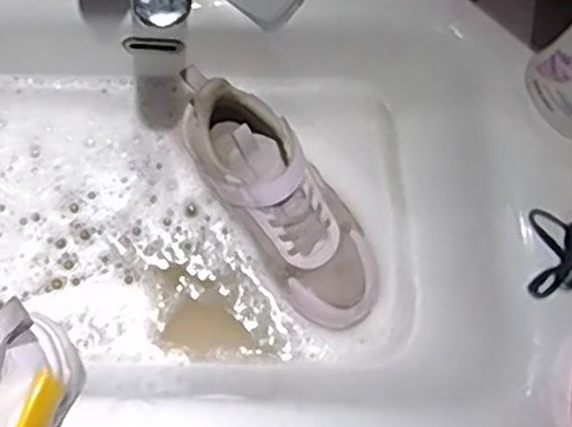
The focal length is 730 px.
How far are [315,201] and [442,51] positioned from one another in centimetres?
18.2

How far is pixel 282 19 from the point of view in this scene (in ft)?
2.026

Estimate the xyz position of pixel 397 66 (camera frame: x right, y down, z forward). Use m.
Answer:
(0.100, -0.137, 0.683)

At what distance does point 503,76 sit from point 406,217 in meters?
0.147

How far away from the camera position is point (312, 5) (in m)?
0.654

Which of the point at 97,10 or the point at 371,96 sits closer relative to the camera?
the point at 97,10

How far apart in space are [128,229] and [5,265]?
0.112 m

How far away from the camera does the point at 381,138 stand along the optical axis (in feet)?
2.285

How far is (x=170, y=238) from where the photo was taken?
0.639 m

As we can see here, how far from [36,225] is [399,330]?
32.6cm

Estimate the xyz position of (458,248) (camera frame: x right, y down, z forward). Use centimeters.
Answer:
(14.6, 2.8, 67.2)

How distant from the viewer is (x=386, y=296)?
0.665 meters

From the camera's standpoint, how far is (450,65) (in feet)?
2.197

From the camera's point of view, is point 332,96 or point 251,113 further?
point 332,96

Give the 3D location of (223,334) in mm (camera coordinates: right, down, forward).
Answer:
(-55, 102, 628)

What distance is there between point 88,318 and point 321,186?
0.753 feet

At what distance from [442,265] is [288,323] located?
0.148m

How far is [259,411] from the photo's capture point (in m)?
0.528

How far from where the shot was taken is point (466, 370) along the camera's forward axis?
23.65 inches

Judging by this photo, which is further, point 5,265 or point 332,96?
point 332,96

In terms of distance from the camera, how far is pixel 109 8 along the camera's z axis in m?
0.594
